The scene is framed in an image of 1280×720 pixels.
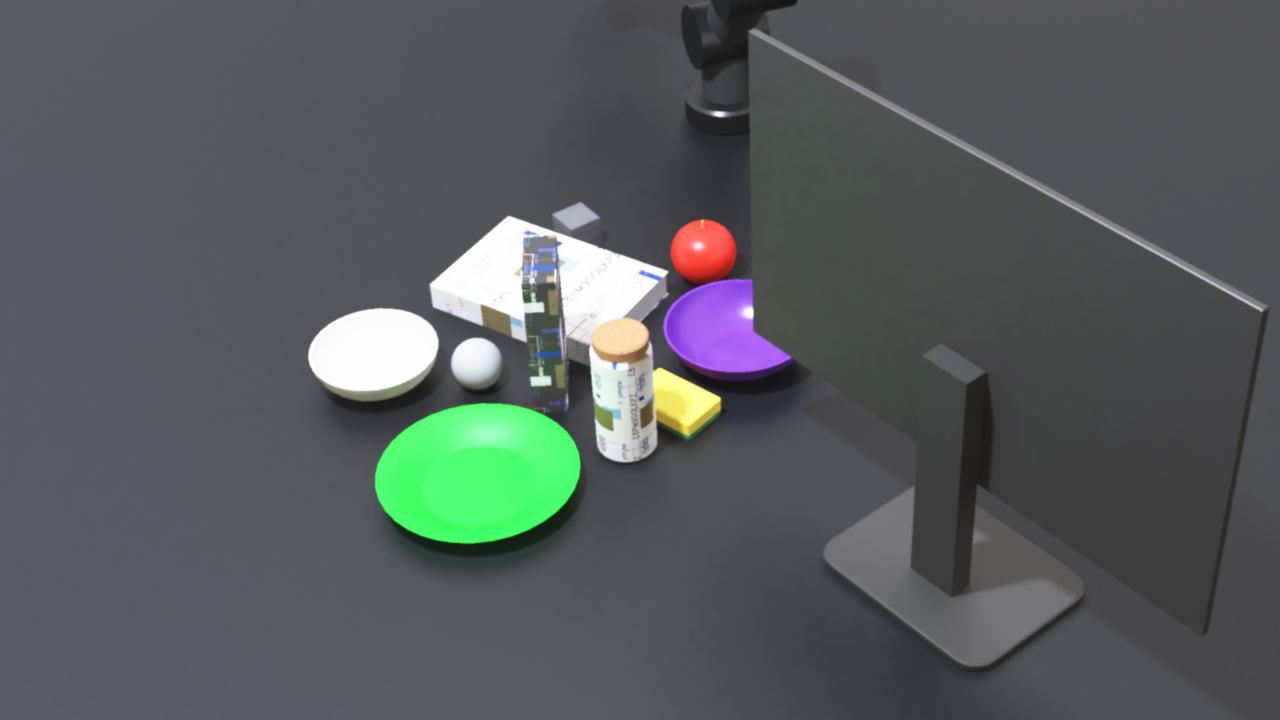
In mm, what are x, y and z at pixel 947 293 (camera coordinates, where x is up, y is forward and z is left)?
(59, 1792, -273)

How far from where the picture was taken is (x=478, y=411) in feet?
7.17

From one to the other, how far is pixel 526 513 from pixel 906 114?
24.10 inches

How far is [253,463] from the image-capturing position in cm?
217.0

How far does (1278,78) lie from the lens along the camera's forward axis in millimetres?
2664

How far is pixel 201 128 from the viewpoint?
2.69 metres

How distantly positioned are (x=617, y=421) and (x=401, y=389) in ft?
0.86

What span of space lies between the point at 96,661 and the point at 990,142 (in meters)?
1.29

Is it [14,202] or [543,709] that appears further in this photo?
[14,202]

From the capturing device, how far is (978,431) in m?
1.84

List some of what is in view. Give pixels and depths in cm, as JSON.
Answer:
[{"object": "plate", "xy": [477, 473], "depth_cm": 213.4}, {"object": "bowl", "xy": [374, 354], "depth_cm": 229.8}]

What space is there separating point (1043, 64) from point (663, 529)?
101.4cm

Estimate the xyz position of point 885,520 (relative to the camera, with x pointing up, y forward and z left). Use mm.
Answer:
(-162, 2042, -248)

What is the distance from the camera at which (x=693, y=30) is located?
2.56m

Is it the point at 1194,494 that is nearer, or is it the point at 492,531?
the point at 1194,494

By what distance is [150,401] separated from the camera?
7.411 ft

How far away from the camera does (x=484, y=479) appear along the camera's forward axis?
2127mm

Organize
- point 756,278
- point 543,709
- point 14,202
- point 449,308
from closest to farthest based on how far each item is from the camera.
point 543,709
point 756,278
point 449,308
point 14,202
